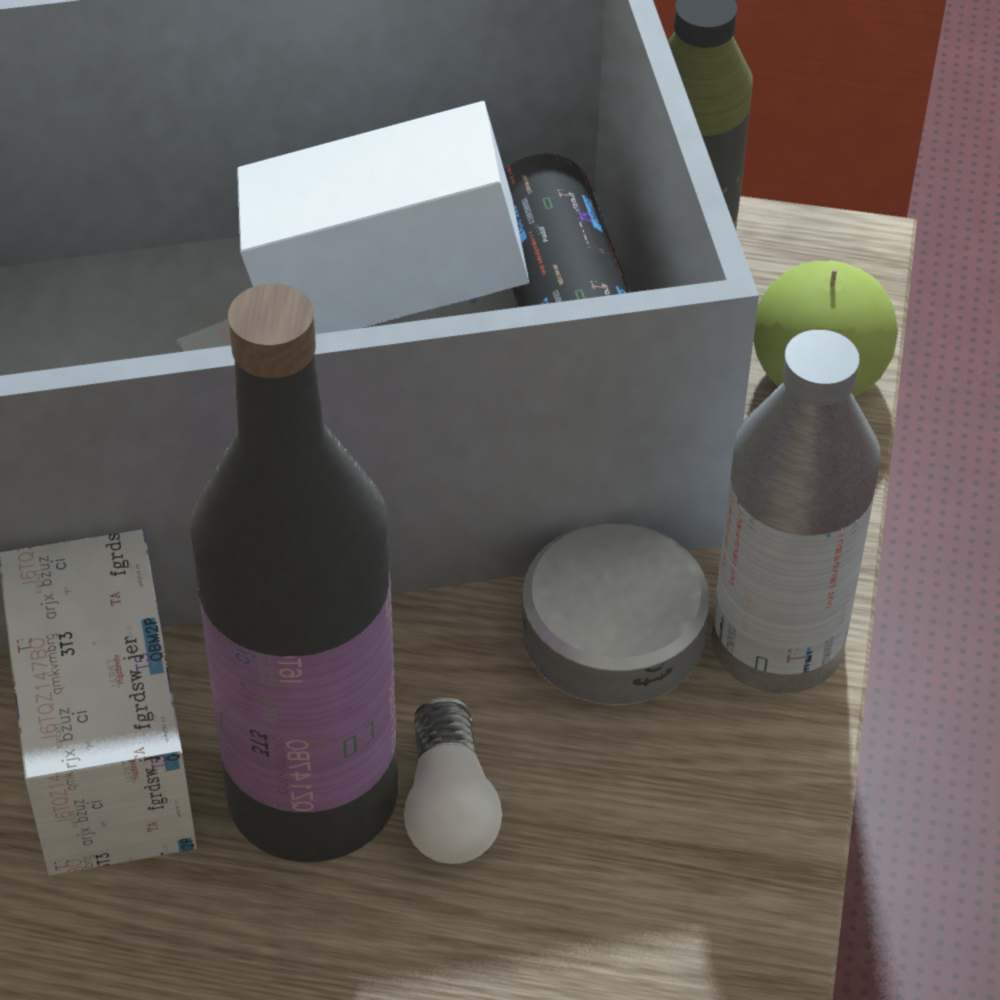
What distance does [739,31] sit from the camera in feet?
5.571

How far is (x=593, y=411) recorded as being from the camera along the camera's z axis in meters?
1.111

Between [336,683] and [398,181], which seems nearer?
[336,683]

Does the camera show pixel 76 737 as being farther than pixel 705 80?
No

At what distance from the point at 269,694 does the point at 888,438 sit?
1.299 feet

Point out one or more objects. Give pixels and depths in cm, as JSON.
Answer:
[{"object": "can", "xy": [614, 613], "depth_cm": 113.3}, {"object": "box", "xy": [95, 703], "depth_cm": 105.0}]

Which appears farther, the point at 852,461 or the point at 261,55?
the point at 261,55

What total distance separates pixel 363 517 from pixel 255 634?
0.063m

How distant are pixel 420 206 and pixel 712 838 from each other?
12.22 inches

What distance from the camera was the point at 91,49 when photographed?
1.219m

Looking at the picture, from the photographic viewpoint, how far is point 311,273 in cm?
114.9

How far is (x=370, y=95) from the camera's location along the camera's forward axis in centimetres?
127.5

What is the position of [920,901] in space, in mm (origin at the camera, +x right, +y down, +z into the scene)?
(341, 326, 2041)

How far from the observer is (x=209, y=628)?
3.249 ft

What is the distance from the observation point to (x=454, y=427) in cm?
110.1

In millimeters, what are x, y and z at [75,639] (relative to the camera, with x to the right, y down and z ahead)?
(-181, 59, 1071)

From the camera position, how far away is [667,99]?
115.4 cm

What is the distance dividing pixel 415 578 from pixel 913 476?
48.48 inches
